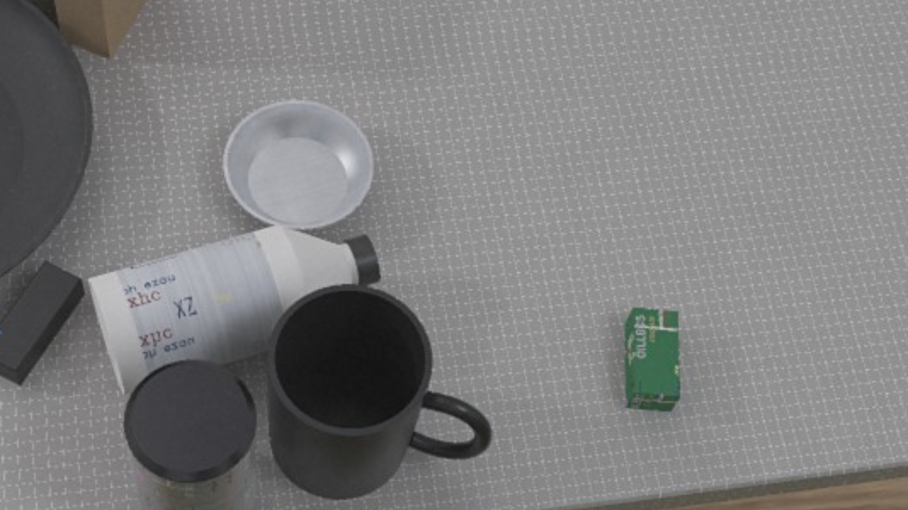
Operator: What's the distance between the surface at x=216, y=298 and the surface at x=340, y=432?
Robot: 124 millimetres.
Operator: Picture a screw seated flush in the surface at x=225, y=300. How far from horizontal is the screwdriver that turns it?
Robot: 67 deg.
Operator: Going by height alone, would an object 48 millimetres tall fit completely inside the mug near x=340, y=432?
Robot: Yes.
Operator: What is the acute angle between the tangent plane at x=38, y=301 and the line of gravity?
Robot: 90 deg.
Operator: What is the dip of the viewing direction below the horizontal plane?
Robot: 62 deg.
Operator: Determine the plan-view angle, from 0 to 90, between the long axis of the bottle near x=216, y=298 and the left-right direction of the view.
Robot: 22 deg.
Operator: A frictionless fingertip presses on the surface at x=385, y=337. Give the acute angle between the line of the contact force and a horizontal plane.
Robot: 1 deg.
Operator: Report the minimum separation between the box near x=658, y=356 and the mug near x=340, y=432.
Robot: 106 millimetres.
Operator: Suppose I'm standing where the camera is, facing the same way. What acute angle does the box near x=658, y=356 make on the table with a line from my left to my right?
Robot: 87 deg.
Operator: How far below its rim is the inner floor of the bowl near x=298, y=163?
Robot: 21 millimetres.
